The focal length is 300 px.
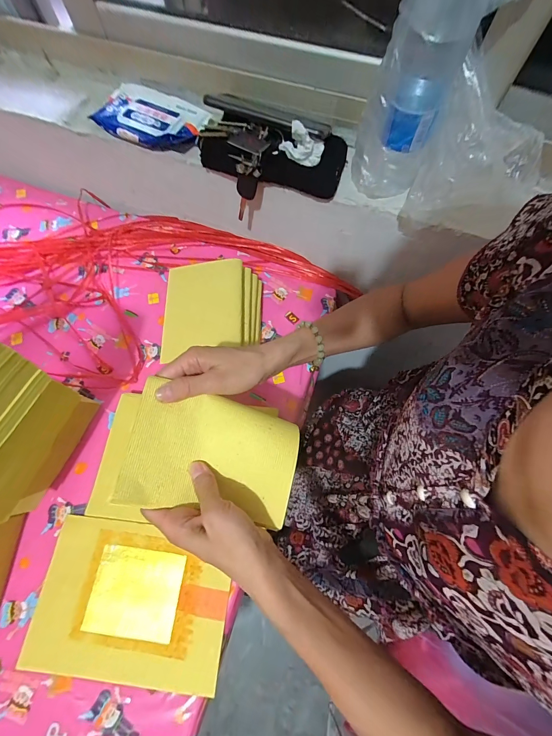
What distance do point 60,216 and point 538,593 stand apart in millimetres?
817

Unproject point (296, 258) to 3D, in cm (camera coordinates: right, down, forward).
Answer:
(3.6, -19.5, 53.4)

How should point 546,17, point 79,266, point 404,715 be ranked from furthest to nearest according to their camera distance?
point 79,266 > point 546,17 > point 404,715

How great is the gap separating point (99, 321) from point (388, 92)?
504 mm

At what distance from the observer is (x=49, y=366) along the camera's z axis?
1.546ft

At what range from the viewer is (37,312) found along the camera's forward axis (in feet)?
1.654

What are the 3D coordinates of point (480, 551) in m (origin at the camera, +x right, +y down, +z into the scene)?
(0.138, 0.123, 0.201)

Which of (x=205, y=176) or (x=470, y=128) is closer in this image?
(x=470, y=128)

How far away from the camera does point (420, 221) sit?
407 millimetres

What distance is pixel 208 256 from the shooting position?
0.541 metres

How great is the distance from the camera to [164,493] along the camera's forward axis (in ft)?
0.902

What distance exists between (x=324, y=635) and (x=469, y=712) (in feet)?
1.624

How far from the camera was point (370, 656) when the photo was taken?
9.98 inches

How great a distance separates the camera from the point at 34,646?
1.139 ft

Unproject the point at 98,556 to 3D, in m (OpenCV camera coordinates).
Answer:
(-0.228, 0.241, 0.382)

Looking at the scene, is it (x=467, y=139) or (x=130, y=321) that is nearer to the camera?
(x=467, y=139)

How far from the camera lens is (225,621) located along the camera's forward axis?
1.177ft

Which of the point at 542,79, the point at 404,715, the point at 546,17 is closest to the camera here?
the point at 404,715

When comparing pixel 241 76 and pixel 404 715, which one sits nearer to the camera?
pixel 404 715

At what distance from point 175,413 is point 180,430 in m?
0.018

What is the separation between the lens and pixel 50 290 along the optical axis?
20.38 inches

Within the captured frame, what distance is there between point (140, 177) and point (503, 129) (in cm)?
53.4

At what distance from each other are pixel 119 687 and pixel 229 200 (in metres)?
0.664
